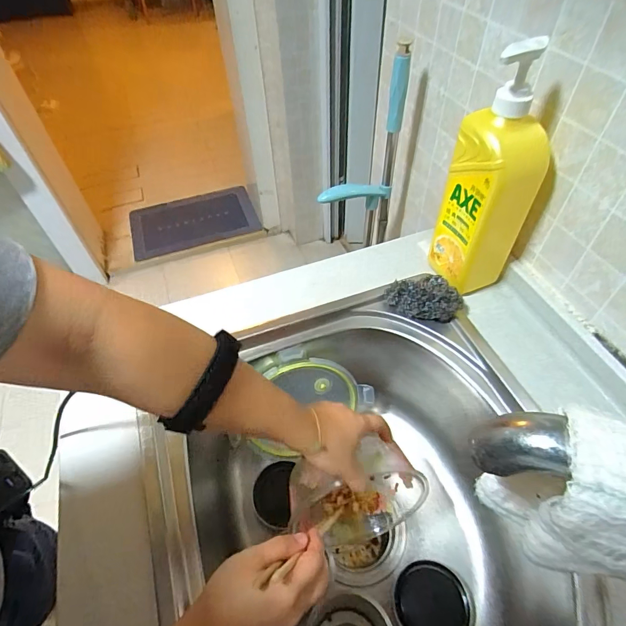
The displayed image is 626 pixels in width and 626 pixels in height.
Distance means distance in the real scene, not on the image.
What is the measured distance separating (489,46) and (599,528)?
0.521 m

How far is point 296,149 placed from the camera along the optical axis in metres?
1.568

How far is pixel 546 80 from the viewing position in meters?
0.429

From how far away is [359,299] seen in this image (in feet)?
1.794

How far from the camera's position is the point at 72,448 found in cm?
43.2

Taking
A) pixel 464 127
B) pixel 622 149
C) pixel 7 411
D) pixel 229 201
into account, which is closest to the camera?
pixel 622 149

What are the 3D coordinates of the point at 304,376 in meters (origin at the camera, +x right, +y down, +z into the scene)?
(-0.012, 0.088, 0.558)

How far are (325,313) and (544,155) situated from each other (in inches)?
12.08

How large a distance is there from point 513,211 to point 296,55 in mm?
1055

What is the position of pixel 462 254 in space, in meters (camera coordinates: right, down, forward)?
(0.189, -0.074, 0.508)

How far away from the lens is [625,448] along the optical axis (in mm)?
158

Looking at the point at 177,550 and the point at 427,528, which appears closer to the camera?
the point at 177,550

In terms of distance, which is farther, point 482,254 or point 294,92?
point 294,92

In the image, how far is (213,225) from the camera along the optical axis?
73.69 inches

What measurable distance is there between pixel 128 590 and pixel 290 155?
1.523m

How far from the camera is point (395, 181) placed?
77.1 centimetres

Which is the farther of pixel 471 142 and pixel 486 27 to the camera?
pixel 486 27

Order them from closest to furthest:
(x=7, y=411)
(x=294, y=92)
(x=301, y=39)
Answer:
1. (x=7, y=411)
2. (x=301, y=39)
3. (x=294, y=92)

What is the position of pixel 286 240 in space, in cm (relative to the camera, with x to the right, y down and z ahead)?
(-12.1, -32.6, 179.4)

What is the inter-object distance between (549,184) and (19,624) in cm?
73.7

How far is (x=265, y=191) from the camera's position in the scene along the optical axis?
1.675m

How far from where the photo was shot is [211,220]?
73.20 inches

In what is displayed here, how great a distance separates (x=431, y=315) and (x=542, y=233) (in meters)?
0.164
